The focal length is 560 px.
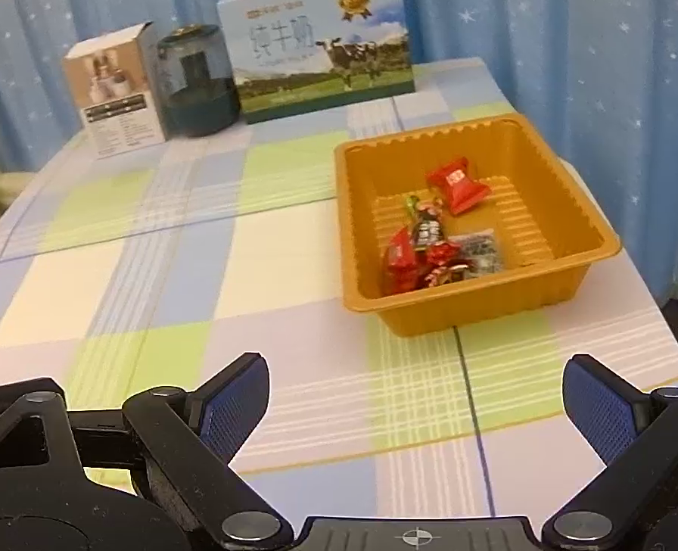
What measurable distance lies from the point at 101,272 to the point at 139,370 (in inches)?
7.46

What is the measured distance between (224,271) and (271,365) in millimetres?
155

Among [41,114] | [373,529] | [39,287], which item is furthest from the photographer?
[41,114]

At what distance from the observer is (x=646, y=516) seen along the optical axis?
5.9 cm

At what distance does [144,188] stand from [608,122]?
832 millimetres

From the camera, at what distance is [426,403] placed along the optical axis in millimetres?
411

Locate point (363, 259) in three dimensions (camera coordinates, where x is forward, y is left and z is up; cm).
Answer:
(47.6, -2.0, 1.3)

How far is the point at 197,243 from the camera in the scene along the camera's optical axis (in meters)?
0.637

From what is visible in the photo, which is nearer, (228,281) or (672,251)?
(228,281)

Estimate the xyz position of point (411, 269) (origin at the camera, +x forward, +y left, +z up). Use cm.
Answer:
(45.8, -5.8, 0.5)

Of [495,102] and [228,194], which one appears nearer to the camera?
[228,194]

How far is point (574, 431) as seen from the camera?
35.9 centimetres

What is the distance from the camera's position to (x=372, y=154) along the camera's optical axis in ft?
2.000

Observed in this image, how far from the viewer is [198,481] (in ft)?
0.231

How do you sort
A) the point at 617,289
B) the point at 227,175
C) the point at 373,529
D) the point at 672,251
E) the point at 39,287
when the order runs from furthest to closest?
the point at 672,251, the point at 227,175, the point at 39,287, the point at 617,289, the point at 373,529

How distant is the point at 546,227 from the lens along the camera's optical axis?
0.517 metres

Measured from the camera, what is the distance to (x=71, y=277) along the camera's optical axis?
2.099 feet

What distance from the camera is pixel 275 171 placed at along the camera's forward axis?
731 mm

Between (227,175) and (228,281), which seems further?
(227,175)

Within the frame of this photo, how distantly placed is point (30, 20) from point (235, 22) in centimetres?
85.6

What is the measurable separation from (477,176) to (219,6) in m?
0.461

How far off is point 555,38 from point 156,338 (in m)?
0.840

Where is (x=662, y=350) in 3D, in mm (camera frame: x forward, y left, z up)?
(388, -247, -63)
